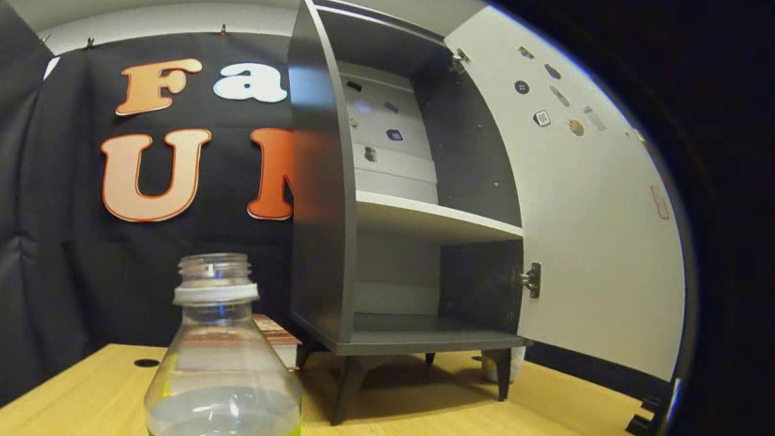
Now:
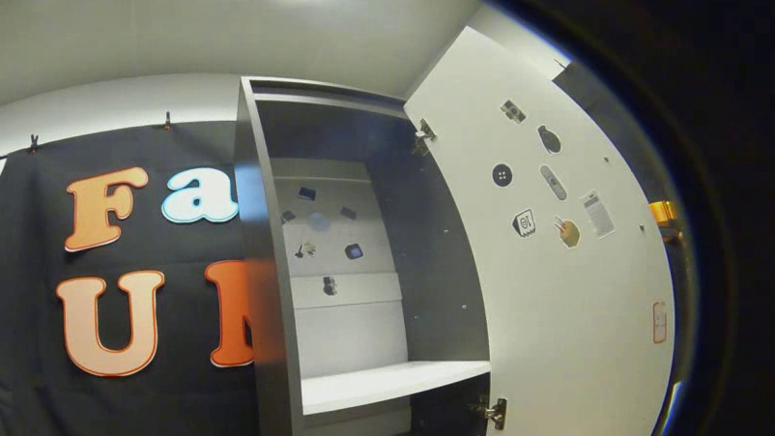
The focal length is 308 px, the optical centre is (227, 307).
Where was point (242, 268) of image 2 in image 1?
[287, 136]
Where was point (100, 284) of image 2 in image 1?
[146, 140]
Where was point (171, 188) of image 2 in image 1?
[223, 74]
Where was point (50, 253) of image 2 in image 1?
[98, 121]
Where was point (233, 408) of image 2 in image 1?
[263, 266]
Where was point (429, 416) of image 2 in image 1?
[458, 296]
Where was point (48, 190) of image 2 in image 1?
[102, 75]
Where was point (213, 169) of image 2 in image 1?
[264, 65]
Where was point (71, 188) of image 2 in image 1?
[126, 71]
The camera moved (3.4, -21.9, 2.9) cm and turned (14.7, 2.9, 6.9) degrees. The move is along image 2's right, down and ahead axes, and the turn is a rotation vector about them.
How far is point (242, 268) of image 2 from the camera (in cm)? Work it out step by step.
In image 1: (287, 136)
Lens distortion: too large to triangulate
Depth by eye ≈ 78.9 cm
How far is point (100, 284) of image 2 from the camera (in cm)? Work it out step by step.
In image 1: (146, 140)
Lens distortion: too large to triangulate
Depth by eye ≈ 78.8 cm
